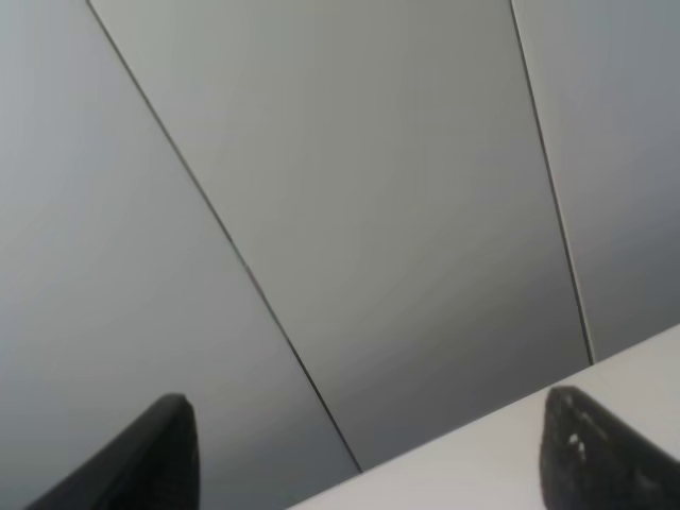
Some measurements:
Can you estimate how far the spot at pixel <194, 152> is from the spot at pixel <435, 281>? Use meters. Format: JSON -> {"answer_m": 0.274}
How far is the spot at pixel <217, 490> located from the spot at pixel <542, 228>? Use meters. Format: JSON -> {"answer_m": 0.453}
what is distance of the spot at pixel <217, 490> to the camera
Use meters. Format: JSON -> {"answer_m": 0.723}
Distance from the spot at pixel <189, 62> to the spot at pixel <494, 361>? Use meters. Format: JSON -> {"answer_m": 0.466}
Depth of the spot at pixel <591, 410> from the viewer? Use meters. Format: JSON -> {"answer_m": 0.109}
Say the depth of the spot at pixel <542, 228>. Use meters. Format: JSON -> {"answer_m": 0.657}
